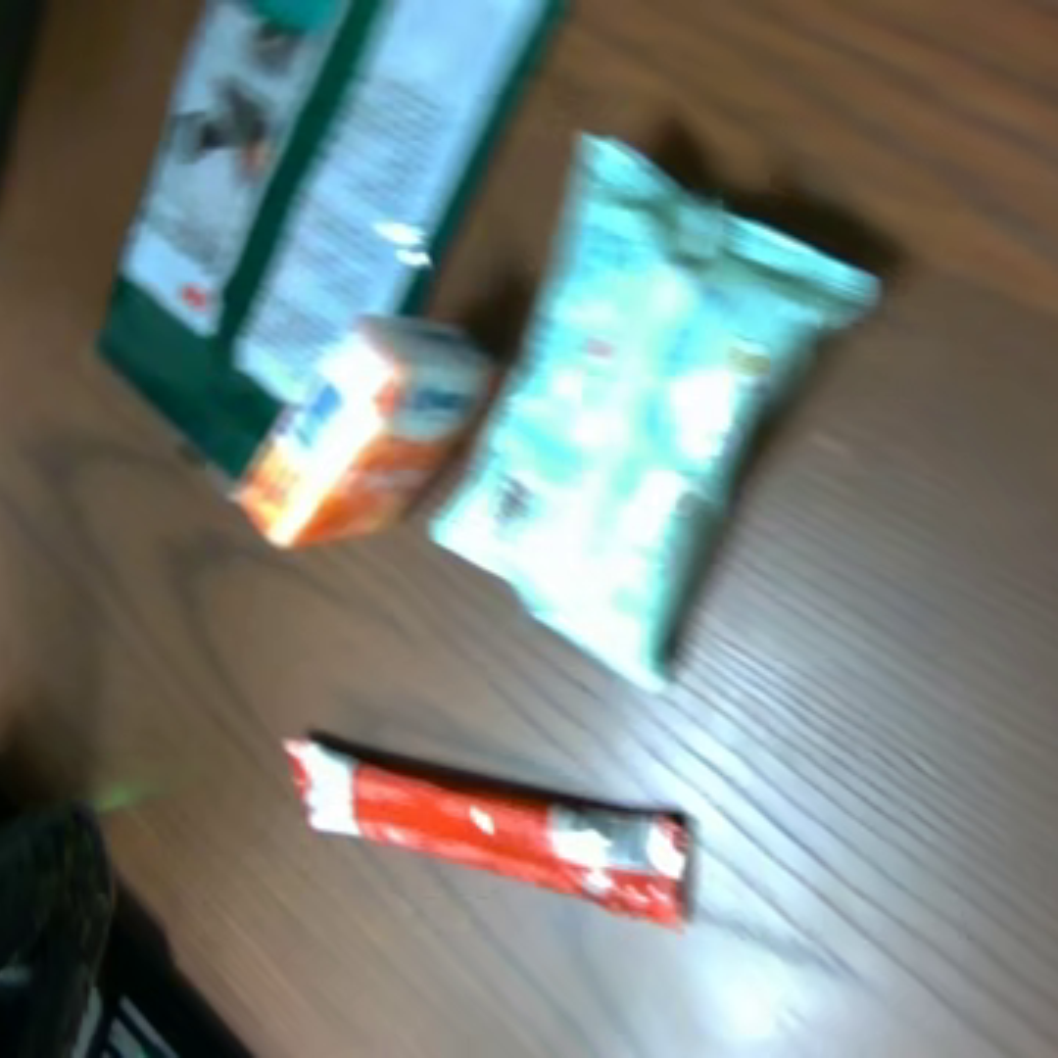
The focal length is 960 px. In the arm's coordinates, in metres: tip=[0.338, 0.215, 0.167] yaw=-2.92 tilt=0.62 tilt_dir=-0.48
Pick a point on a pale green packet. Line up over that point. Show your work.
Pale green packet: at (689, 310)
Where the gripper would land: (901, 633)
Error right in the image ~ -0.046 m
Error up in the image ~ 0.082 m
Image right, in the arm's axes = (cos(yaw), sin(yaw)) = (cos(-2.92), sin(-2.92)) = (-0.976, -0.220)
Image up, in the arm's axes = (-sin(yaw), cos(yaw)) = (0.220, -0.976)
Move = error right * image right + error up * image up = -0.046 * (-0.976, -0.220) + 0.082 * (0.220, -0.976) = (0.063, -0.070) m
Target = tip + move = (0.338, 0.215) + (0.063, -0.070) = (0.401, 0.145) m
Length of the move = sqrt(0.063**2 + (-0.070)**2) = 0.094 m
Lined up already (within 0.02 m)? 0.094 >= 0.02, so no
